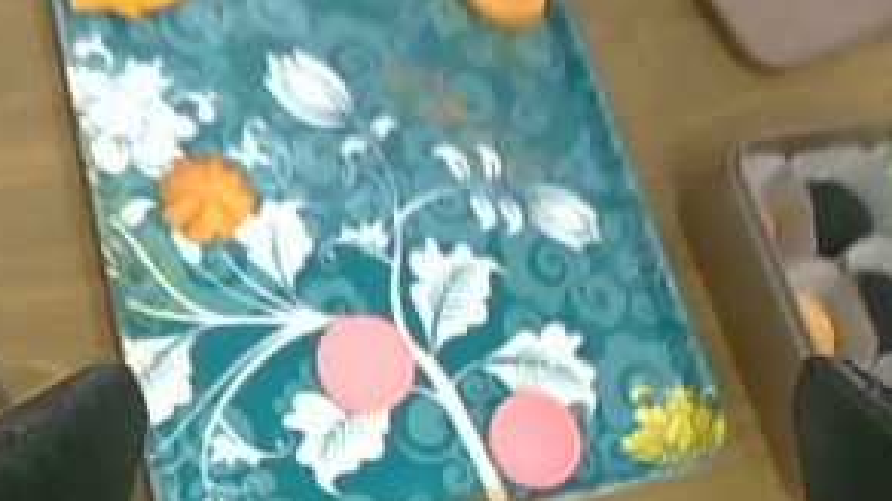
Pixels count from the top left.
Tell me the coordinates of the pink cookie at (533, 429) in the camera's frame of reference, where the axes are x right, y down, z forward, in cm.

(2.5, 8.1, 53.5)

